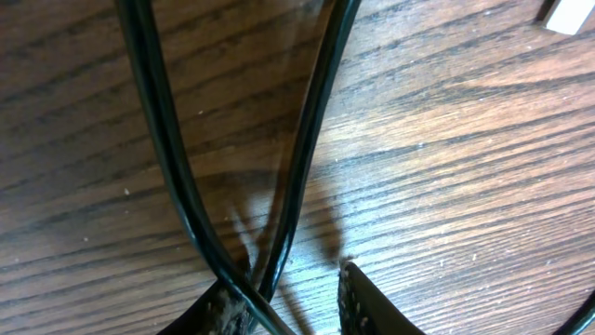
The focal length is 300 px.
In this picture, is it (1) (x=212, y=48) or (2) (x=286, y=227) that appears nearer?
(1) (x=212, y=48)

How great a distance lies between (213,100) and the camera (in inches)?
2.77

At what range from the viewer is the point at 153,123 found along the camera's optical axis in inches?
2.64

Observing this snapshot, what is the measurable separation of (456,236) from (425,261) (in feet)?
0.045

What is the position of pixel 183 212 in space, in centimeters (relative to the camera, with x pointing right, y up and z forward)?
(-2.9, -1.1, 7.7)

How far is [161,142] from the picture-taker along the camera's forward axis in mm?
69

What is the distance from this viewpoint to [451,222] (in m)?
0.100

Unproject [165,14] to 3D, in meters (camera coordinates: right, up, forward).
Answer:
(-0.027, 0.031, 0.061)

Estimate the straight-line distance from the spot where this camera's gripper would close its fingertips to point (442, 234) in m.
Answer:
0.052

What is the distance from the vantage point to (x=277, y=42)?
6.7cm

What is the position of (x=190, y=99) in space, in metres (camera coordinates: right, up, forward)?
(-0.025, 0.016, 0.069)

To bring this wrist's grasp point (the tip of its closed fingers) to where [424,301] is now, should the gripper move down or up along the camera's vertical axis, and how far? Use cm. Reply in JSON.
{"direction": "down", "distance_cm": 1.9}

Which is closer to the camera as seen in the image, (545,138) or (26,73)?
(26,73)

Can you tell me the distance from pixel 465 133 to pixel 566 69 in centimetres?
3.1

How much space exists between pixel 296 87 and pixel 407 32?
1.14 inches

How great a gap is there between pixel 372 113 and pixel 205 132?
0.139 feet

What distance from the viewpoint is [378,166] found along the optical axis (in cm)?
8.6

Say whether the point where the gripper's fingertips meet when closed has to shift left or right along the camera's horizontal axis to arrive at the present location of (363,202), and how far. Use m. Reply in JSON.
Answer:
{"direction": "right", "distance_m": 0.021}

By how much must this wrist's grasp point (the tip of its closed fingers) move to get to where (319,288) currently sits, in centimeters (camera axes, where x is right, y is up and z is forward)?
(0.8, -0.9, 1.0)

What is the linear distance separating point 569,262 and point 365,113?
11.4cm

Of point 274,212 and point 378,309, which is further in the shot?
point 274,212

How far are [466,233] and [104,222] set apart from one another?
0.371 ft

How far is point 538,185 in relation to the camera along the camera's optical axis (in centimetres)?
9.9

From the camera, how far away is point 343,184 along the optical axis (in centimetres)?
8.7

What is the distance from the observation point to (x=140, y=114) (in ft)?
0.228
